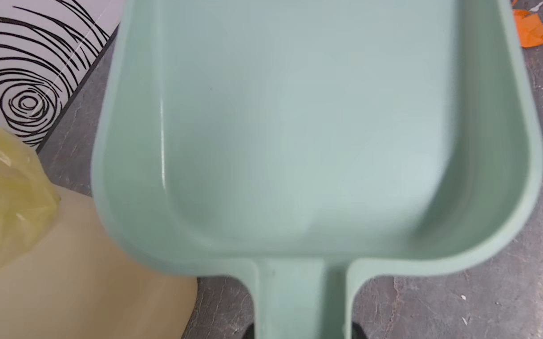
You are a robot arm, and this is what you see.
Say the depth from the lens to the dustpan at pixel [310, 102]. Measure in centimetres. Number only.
12.1
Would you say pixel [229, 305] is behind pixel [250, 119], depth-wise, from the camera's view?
yes
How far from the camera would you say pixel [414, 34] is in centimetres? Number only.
11.5
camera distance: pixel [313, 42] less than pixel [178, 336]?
yes
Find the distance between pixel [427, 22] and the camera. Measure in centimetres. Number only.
11.5
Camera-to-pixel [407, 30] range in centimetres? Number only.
11.6
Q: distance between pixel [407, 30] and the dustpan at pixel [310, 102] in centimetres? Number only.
4.9
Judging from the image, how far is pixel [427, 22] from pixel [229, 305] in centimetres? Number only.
27.4
